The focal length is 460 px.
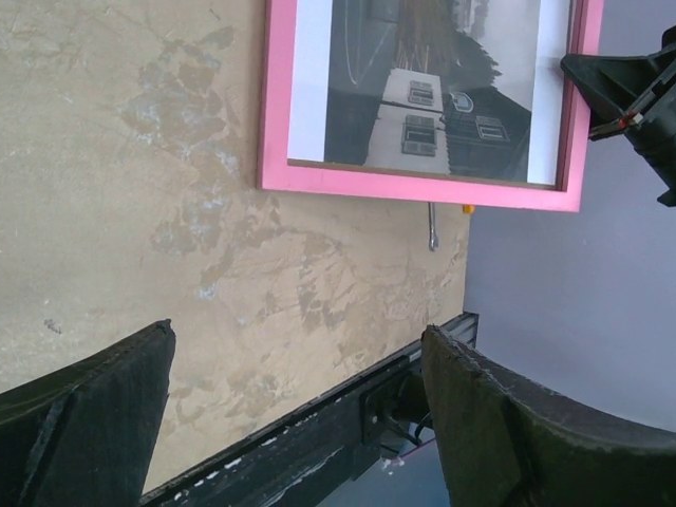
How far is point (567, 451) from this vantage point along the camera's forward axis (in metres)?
0.063

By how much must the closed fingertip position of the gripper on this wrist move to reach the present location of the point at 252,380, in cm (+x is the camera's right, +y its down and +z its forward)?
(-6.3, 8.7, 25.1)

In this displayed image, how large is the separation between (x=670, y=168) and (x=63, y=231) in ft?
1.781

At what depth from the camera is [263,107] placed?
14.20 inches

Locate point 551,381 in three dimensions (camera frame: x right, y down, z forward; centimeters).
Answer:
(37.6, 22.6, 80.6)

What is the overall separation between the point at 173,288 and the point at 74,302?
0.069m

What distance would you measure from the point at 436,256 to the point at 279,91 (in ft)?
1.333

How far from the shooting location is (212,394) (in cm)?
36.2

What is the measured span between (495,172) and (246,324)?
28.0 cm

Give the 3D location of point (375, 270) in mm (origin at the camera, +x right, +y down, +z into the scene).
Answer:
(44, 21, 549)

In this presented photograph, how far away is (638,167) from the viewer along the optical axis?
27.47 inches

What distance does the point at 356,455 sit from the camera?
0.565 meters

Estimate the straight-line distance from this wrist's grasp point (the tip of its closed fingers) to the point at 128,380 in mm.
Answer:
56

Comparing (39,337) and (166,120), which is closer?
(39,337)

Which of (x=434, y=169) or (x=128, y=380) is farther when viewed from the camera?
(x=434, y=169)

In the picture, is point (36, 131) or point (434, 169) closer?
point (36, 131)

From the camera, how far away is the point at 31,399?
8.0 centimetres

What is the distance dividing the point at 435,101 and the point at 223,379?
0.313 meters

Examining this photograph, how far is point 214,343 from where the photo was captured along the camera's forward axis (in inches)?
14.09

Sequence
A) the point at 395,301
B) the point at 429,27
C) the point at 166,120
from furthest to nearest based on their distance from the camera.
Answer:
the point at 395,301 > the point at 429,27 > the point at 166,120

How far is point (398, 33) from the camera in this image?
0.412 m

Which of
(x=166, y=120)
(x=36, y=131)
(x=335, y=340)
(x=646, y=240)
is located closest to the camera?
(x=36, y=131)

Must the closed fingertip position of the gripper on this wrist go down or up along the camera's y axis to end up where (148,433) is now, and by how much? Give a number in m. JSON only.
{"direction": "down", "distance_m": 0.023}

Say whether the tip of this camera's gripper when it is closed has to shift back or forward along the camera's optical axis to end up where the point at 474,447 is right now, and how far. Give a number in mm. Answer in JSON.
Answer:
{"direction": "back", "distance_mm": 50}

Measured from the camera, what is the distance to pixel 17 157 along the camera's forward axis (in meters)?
0.232

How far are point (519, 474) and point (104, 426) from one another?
8.3 centimetres

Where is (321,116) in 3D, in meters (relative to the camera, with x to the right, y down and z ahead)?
(-0.014, -0.116, 0.386)
